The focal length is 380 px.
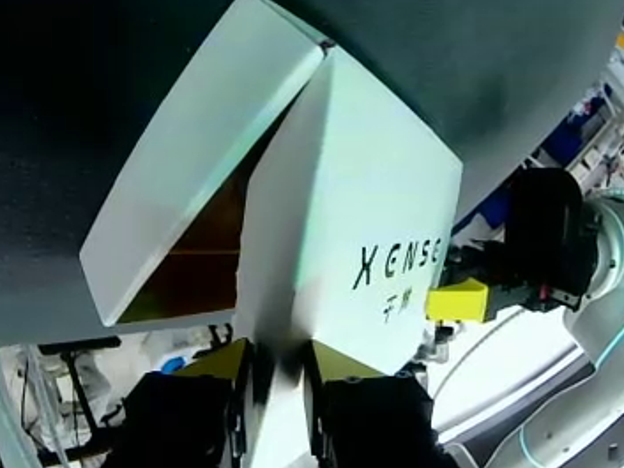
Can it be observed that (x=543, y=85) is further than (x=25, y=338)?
Yes

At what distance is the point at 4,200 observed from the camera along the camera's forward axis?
10.3cm

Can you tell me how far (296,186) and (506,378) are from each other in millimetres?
5217

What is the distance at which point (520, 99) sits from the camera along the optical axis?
337 millimetres

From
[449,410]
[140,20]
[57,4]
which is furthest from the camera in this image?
[449,410]

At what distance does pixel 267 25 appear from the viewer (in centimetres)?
9.3

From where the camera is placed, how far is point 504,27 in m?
0.201

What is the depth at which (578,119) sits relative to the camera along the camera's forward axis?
11.109 feet

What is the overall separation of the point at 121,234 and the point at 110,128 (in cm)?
4.2

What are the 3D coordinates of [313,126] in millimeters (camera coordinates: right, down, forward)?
(1, -27, 90)

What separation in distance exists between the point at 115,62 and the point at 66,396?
9.193 ft

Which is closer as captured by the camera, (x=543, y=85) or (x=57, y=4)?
(x=57, y=4)

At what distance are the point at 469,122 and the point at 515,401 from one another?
5.050 meters

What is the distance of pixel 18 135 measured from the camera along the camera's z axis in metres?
0.089

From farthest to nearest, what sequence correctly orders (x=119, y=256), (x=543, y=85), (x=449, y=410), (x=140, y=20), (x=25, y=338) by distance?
(x=449, y=410)
(x=543, y=85)
(x=25, y=338)
(x=119, y=256)
(x=140, y=20)

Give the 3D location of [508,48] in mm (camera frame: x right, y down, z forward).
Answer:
(152, -135, 229)

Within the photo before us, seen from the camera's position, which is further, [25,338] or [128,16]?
[25,338]

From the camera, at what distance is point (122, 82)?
10.1cm

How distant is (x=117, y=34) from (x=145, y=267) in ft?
0.265

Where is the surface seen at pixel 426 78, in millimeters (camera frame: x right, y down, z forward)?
(70, -91, 202)

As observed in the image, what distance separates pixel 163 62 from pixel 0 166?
0.068 metres

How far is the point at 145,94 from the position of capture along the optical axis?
0.110 meters

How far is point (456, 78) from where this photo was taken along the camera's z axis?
8.73 inches
